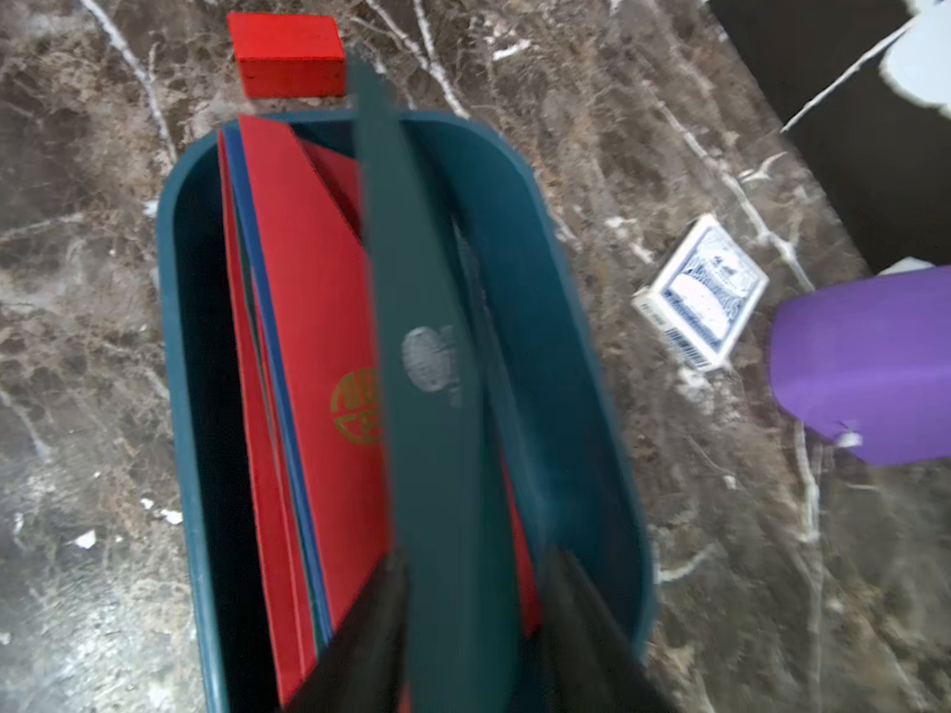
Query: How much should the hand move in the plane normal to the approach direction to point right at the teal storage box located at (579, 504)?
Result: Right: 2.2 inches, then down: 3.2 inches.
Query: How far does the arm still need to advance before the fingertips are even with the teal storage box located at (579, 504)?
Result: 3.5 inches.
